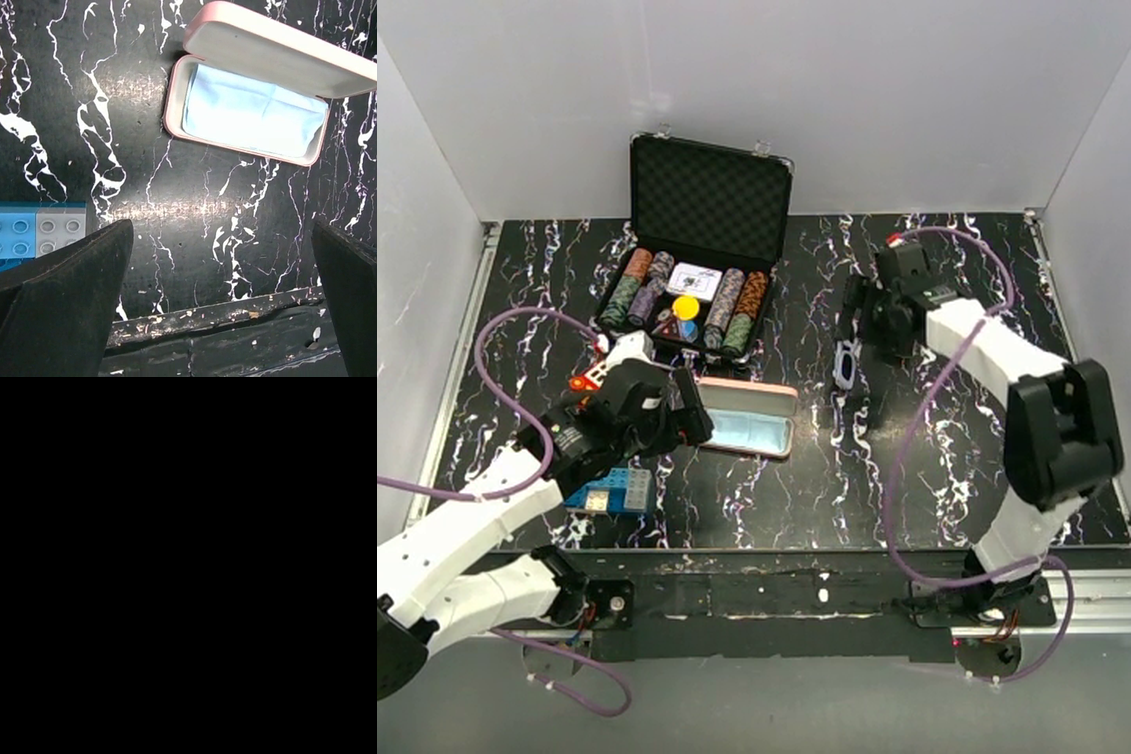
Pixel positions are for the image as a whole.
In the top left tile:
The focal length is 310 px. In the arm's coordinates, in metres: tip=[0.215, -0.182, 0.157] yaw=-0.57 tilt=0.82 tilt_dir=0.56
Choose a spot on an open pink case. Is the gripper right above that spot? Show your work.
Open pink case: pixel (279, 51)
Going straight down, the gripper lands at: (158, 188)
Offset right in the image ~ 0.074 m
Offset up in the image ~ 0.108 m
Image right, in the arm's axes = (cos(yaw), sin(yaw)) = (cos(-0.57), sin(-0.57)) = (0.842, -0.540)
Image up, in the arm's axes = (-sin(yaw), cos(yaw)) = (0.540, 0.842)
Move = offset right * image right + offset up * image up = 0.074 * (0.842, -0.540) + 0.108 * (0.540, 0.842) = (0.121, 0.051) m
Goal = tip + move = (0.215, -0.182) + (0.121, 0.051) = (0.336, -0.131) m
Length of the move = sqrt(0.121**2 + 0.051**2) = 0.131 m
Lined up (within 0.02 m)? 0.131 >= 0.02, so no
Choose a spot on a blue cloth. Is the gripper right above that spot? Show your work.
Blue cloth: pixel (251, 110)
Going straight down, the gripper lands at: (158, 188)
Offset right in the image ~ 0.085 m
Offset up in the image ~ 0.071 m
Image right, in the arm's axes = (cos(yaw), sin(yaw)) = (cos(-0.57), sin(-0.57)) = (0.842, -0.540)
Image up, in the arm's axes = (-sin(yaw), cos(yaw)) = (0.540, 0.842)
Move = offset right * image right + offset up * image up = 0.085 * (0.842, -0.540) + 0.071 * (0.540, 0.842) = (0.110, 0.014) m
Goal = tip + move = (0.215, -0.182) + (0.110, 0.014) = (0.325, -0.168) m
Length of the move = sqrt(0.110**2 + 0.014**2) = 0.111 m
Lined up (within 0.02 m)? 0.111 >= 0.02, so no
